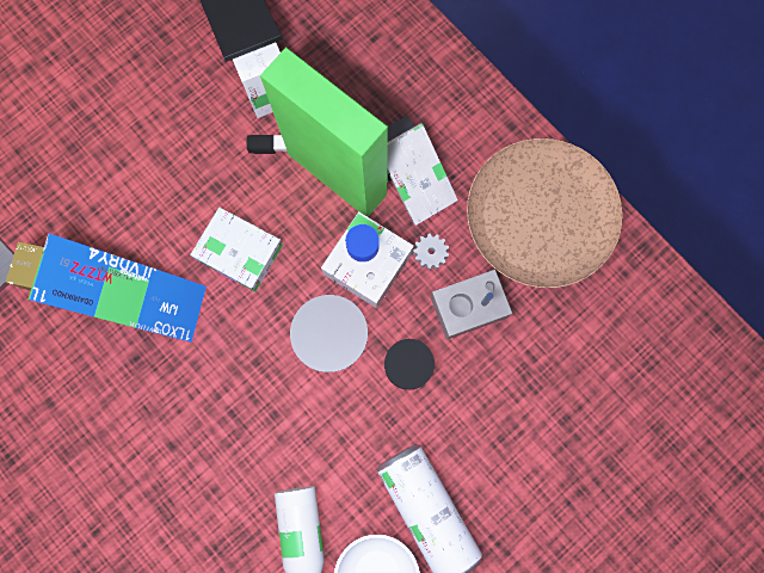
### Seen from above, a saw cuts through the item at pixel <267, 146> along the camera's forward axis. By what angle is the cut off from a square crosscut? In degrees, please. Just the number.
0

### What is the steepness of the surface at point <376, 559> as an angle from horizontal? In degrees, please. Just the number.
0

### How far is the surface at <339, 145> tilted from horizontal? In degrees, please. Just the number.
89

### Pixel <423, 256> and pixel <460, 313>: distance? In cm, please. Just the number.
7.7

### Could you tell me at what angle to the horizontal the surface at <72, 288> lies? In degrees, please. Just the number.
49

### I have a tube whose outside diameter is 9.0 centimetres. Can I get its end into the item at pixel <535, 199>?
yes

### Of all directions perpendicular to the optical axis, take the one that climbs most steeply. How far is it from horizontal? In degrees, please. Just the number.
11

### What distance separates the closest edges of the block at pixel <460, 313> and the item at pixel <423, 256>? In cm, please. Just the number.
2.7

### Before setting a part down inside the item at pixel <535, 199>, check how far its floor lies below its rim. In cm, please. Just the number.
2.0

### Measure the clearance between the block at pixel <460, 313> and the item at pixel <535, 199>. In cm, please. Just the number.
0.4

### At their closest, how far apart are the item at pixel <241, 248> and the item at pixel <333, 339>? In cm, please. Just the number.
5.3

